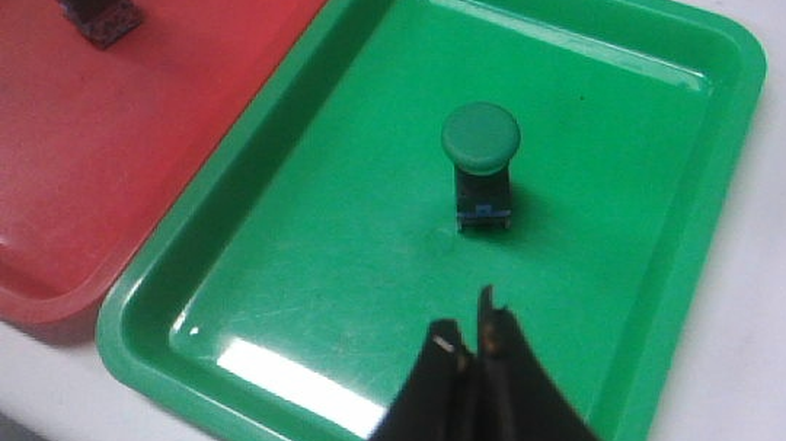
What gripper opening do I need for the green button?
37 mm
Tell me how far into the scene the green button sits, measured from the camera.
337 mm
